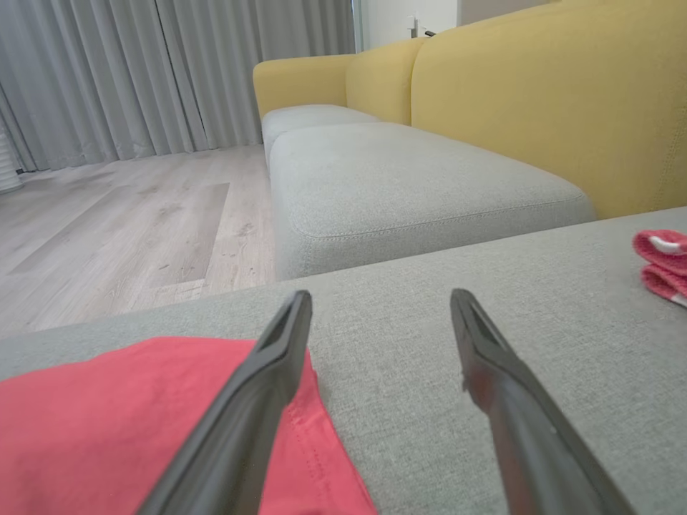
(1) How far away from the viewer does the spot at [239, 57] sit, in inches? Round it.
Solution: 120 inches
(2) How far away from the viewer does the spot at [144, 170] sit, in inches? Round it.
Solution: 105 inches
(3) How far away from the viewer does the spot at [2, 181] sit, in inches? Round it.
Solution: 95 inches
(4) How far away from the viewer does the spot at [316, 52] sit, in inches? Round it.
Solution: 124 inches
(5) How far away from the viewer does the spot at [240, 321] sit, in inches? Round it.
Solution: 11 inches
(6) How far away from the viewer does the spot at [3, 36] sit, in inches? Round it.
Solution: 105 inches
